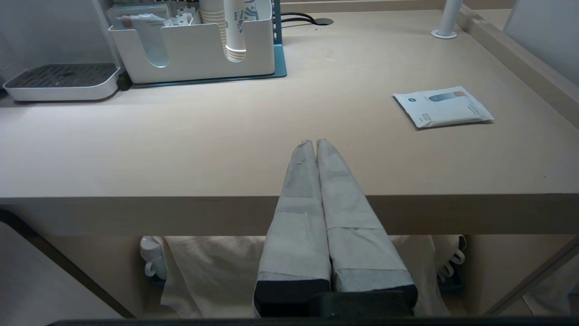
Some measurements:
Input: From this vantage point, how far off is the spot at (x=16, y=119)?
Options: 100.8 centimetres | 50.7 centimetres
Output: 50.7 centimetres
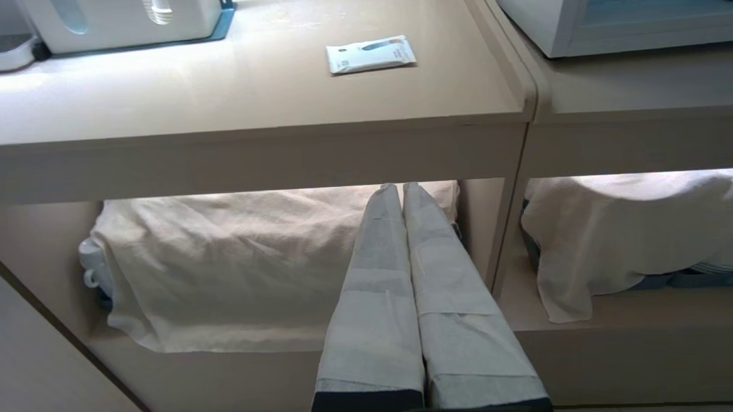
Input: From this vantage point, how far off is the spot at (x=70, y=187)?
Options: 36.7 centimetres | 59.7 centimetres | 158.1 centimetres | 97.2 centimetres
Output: 59.7 centimetres
